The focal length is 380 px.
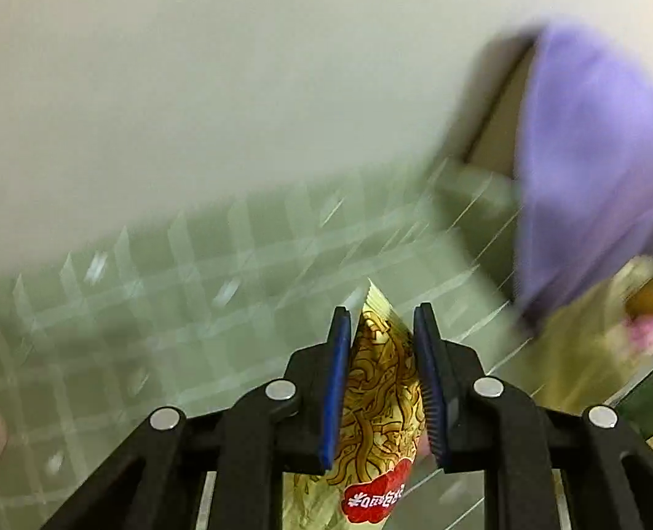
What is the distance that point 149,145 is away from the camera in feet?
0.74

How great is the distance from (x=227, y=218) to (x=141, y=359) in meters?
0.14

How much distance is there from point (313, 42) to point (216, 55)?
6.6 centimetres

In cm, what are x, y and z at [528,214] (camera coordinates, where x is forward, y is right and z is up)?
(34.2, 20.4, 4.9)

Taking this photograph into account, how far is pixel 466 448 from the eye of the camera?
6.8cm

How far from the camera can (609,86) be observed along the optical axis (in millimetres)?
302

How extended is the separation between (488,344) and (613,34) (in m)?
0.47

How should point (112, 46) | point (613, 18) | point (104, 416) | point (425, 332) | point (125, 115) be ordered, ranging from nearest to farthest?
point (425, 332)
point (112, 46)
point (125, 115)
point (104, 416)
point (613, 18)

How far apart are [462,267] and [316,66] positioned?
238 mm

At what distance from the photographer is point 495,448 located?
2.53 inches

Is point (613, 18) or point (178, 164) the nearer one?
point (178, 164)

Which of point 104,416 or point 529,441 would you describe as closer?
point 529,441

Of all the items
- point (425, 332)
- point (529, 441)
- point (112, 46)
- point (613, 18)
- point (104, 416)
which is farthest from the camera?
point (613, 18)

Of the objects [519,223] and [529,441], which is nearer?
[529,441]

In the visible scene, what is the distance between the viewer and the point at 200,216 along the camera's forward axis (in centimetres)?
27.6

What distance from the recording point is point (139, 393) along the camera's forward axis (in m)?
0.26

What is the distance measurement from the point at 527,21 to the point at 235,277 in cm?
36.1

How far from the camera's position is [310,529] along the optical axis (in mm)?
110

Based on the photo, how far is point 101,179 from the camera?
0.733 feet

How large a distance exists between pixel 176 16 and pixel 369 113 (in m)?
0.18

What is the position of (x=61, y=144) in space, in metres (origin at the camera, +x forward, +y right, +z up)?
(0.188, -0.171, 0.069)

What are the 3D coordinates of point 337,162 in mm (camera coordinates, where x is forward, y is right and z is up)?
(324, 9, 90)

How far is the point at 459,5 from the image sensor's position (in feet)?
0.77
